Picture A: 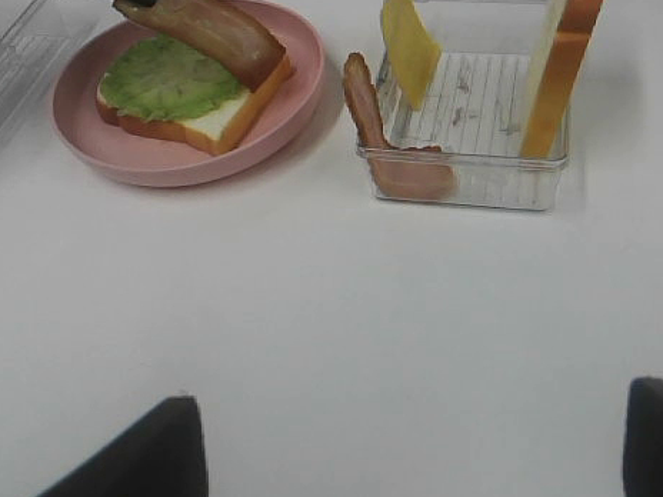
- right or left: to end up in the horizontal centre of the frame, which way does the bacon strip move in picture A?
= right
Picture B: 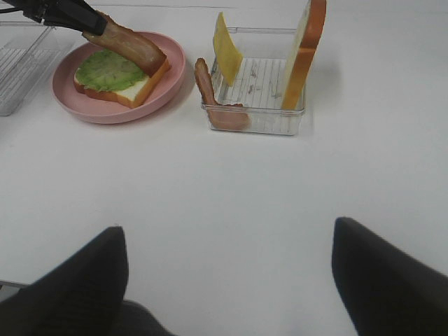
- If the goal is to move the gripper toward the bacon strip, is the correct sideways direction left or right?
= left
